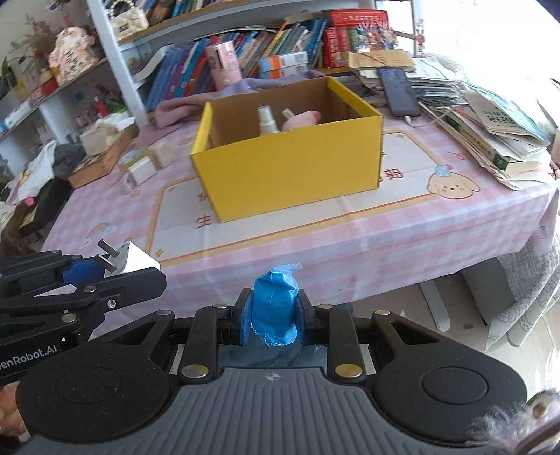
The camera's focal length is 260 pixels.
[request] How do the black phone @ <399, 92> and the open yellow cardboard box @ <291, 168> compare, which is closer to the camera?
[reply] It's the open yellow cardboard box.
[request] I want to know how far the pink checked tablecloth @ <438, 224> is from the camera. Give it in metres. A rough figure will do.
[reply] Maybe 0.31 m.
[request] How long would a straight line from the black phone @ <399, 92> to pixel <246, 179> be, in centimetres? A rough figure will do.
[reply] Best guess: 46 cm.
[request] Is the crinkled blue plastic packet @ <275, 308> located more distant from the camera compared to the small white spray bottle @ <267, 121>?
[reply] no
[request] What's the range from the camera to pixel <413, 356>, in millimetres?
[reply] The camera is 57 mm from pixel <413, 356>.
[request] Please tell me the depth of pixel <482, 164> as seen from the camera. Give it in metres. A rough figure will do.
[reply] Depth: 0.34 m.
